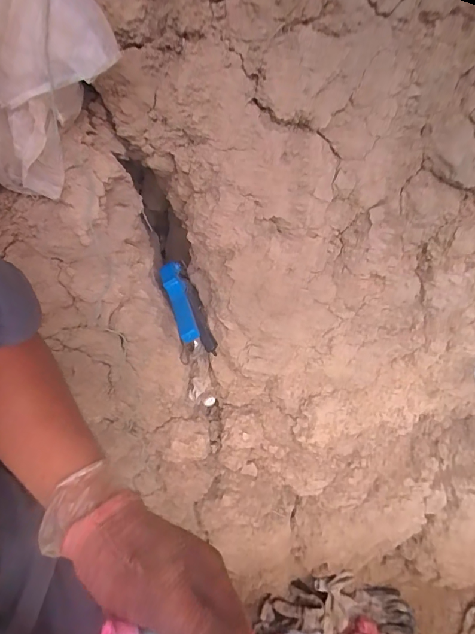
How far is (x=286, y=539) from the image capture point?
838mm

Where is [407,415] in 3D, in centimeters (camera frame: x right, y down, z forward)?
(30.6, 17.5, 73.8)

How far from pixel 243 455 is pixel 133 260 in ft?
1.370

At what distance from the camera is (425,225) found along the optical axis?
53.6 centimetres

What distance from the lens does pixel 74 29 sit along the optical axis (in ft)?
1.058

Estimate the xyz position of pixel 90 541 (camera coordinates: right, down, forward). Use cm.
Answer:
(-9.2, 13.8, 24.1)

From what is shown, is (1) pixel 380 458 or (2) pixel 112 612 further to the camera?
(1) pixel 380 458

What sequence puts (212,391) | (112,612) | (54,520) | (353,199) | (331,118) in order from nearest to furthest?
(112,612), (54,520), (331,118), (353,199), (212,391)

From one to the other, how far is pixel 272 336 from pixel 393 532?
58.1cm

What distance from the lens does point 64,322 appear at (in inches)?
19.41

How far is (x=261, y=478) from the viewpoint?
2.471 ft

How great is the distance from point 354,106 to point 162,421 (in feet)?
1.703

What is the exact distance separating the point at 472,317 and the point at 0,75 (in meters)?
0.702

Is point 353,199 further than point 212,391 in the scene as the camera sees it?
No

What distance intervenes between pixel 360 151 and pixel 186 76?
22.5cm

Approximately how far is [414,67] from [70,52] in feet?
1.255

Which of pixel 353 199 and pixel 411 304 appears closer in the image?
pixel 353 199

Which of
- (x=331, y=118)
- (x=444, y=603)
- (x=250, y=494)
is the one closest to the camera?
(x=331, y=118)

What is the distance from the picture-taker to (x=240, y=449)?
68.7 centimetres

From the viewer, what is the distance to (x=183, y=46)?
1.192 feet

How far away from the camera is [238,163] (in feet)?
1.412

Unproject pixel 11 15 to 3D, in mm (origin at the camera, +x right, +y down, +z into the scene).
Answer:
(-219, -292, 325)

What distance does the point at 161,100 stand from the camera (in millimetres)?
383
